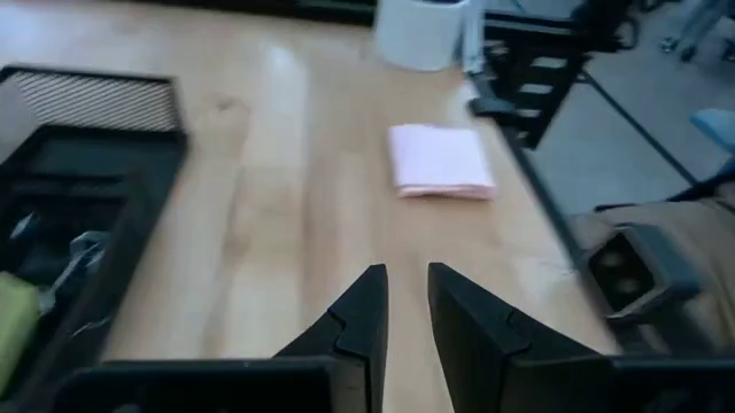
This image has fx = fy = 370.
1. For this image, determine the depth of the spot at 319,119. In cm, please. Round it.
Roughly 33 cm.
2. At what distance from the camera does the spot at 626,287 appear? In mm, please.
Roughly 207 mm.
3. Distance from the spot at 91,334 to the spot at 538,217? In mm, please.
Roughly 286 mm.
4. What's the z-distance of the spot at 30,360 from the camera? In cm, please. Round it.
Roughly 15 cm.
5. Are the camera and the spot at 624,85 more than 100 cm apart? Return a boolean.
True
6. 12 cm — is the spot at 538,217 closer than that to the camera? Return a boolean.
False
